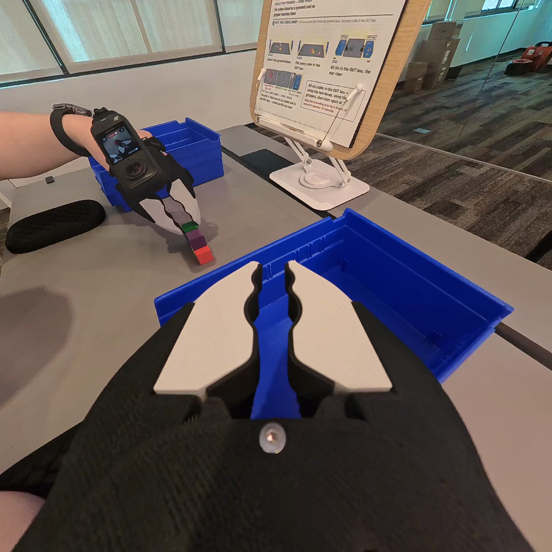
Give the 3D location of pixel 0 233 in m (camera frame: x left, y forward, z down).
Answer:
(2.185, 1.837, -0.341)

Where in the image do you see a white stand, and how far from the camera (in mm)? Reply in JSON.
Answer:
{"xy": [319, 182], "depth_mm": 564}

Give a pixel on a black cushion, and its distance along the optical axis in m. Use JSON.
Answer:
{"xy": [53, 224], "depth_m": 0.499}

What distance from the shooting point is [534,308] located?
1.064 ft

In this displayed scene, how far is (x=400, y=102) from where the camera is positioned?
141.59 inches

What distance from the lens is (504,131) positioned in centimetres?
256.9

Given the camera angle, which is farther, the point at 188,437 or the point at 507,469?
the point at 507,469

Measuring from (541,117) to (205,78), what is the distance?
13.043ft

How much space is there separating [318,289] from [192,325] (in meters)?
0.055

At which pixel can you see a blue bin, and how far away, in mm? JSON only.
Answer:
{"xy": [418, 268], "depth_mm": 271}

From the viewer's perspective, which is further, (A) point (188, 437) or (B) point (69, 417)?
(B) point (69, 417)

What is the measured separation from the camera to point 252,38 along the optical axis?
2.656 metres

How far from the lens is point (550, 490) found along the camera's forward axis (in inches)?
8.11

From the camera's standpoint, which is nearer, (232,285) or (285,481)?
(285,481)

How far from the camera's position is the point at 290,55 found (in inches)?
16.72

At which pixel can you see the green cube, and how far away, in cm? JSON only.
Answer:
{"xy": [188, 227], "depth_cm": 41.1}

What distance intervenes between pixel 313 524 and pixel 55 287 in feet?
1.755

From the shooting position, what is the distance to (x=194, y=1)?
2.237 m

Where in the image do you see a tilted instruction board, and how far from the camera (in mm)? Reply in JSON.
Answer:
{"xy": [322, 74], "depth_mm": 384}

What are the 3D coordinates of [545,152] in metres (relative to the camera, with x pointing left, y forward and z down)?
(-2.540, 2.180, -1.165)

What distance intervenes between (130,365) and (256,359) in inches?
1.49

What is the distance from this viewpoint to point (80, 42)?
78.28 inches
